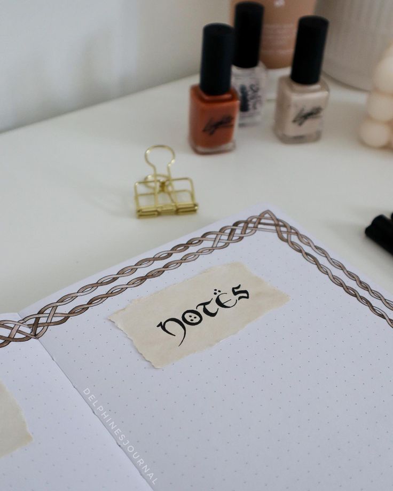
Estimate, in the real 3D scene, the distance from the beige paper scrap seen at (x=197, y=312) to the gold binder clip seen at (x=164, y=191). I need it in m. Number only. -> 0.097
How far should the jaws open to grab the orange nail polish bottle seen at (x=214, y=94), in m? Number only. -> 0.027
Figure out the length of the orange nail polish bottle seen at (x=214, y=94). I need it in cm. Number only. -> 7.4
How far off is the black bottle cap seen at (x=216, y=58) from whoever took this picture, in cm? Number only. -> 46.2
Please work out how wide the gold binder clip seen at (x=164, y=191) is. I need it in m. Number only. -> 0.035
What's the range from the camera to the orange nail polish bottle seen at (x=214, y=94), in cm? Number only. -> 47.9
